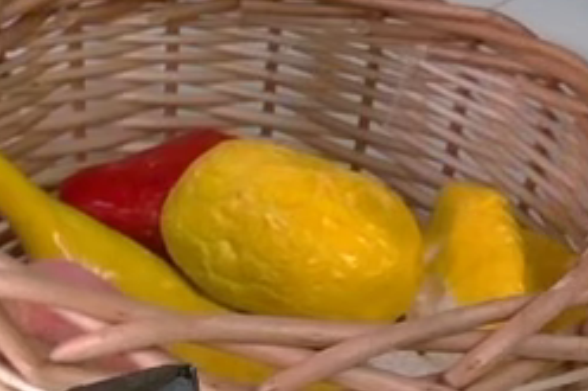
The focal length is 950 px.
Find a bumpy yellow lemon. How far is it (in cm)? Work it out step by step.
Pixel: (285, 233)
Endpoints: (169, 198), (417, 277)
Apparent span = sqrt((417 - 169)^2 + (277 - 198)^2) = 260 px
Actual span ≈ 6.9 cm
Distance = focal length * actual span / apparent span = 950 * 6.9 / 260 = 25.2 cm
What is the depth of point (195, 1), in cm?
28.6
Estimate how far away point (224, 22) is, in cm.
29.1
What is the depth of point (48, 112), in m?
0.28
